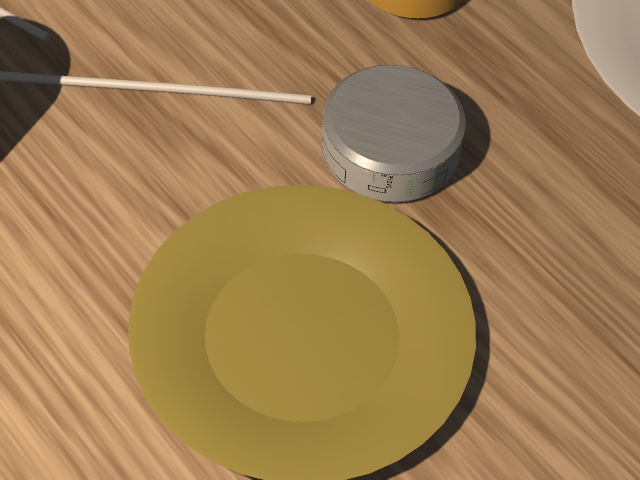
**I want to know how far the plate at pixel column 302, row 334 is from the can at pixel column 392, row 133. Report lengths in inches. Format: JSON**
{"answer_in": 5.2}

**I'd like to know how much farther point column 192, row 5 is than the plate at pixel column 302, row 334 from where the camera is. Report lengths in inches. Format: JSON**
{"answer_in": 5.8}

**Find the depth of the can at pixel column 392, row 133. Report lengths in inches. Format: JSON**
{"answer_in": 30.0}

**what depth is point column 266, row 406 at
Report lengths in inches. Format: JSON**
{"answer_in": 27.2}

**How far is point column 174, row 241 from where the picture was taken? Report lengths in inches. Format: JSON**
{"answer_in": 29.0}

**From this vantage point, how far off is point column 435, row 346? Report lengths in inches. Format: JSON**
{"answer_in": 27.9}

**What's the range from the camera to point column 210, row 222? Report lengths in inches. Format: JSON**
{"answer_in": 29.4}

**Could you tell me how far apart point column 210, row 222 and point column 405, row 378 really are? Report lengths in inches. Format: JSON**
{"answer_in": 5.7}

